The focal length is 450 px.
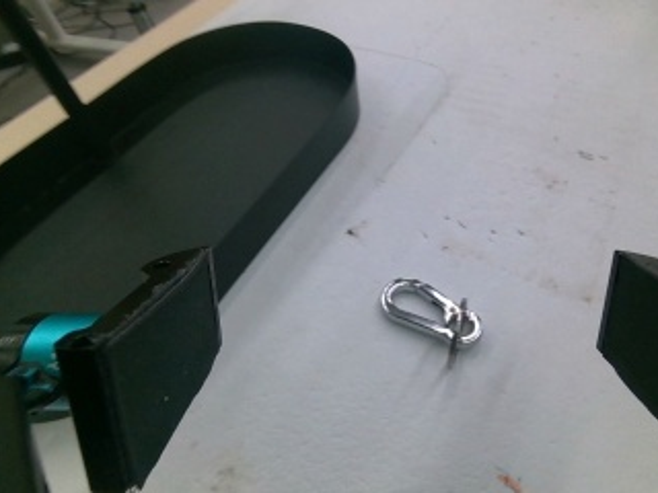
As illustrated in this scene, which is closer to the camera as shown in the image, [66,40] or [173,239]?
[173,239]

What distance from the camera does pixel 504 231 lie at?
0.746 ft

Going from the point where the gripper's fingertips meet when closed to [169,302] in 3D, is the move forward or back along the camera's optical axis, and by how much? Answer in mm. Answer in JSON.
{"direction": "back", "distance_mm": 35}

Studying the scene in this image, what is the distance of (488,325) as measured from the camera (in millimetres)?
197

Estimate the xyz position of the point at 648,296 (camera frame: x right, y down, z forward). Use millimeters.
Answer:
(60, 10, 79)

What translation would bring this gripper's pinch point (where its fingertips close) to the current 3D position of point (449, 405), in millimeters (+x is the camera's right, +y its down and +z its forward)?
(31, 58, 66)

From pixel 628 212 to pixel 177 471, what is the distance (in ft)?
0.81

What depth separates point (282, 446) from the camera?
7.04 inches

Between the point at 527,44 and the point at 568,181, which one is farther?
the point at 527,44

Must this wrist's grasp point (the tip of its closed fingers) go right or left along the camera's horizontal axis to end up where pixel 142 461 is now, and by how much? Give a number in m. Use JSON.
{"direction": "left", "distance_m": 0.046}

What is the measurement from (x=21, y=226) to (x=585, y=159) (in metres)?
0.33

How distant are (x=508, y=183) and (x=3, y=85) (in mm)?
2098

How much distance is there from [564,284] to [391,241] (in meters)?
0.09

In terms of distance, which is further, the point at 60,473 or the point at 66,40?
the point at 66,40

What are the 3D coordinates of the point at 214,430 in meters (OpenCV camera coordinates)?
(-0.047, 0.076, 0.187)

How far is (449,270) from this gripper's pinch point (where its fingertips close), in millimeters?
113

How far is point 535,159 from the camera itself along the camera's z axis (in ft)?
0.84

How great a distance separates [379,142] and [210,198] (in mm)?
109

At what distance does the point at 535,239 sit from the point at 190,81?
0.27 metres

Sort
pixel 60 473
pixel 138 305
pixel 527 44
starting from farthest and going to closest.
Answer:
pixel 527 44, pixel 60 473, pixel 138 305

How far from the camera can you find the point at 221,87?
0.34 meters

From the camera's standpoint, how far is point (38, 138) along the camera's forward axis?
27.6 centimetres

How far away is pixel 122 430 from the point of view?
63 millimetres

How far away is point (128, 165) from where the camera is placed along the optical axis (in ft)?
0.98

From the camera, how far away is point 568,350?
0.18 m

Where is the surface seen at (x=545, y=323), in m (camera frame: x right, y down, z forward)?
(0.097, 0.035, 0.193)

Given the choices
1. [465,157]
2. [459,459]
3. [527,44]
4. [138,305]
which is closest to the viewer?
[138,305]
